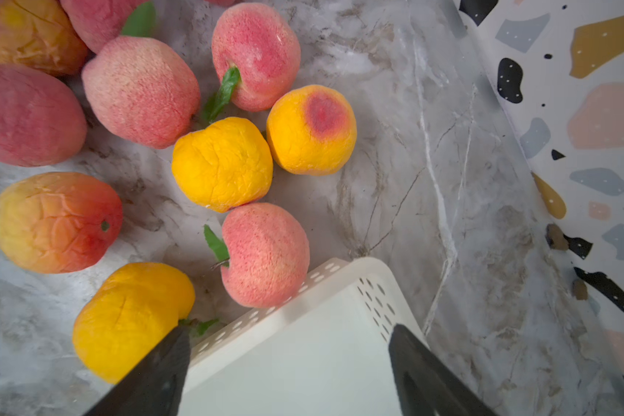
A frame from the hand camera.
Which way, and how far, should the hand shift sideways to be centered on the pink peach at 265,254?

left 0.017 meters

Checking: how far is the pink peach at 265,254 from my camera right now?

~0.162 meters

